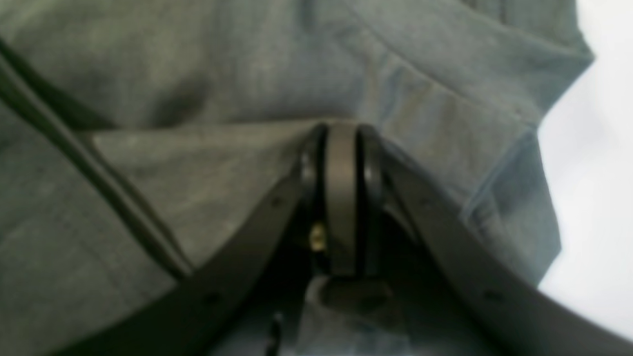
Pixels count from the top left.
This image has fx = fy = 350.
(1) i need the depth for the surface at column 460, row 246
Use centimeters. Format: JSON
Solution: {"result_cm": 6.8}
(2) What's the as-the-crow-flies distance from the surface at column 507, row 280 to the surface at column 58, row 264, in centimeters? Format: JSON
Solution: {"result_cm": 11.7}
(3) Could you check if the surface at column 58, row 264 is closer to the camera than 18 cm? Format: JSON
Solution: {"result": true}
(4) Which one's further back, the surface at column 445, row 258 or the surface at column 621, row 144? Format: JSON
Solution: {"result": "surface at column 621, row 144"}
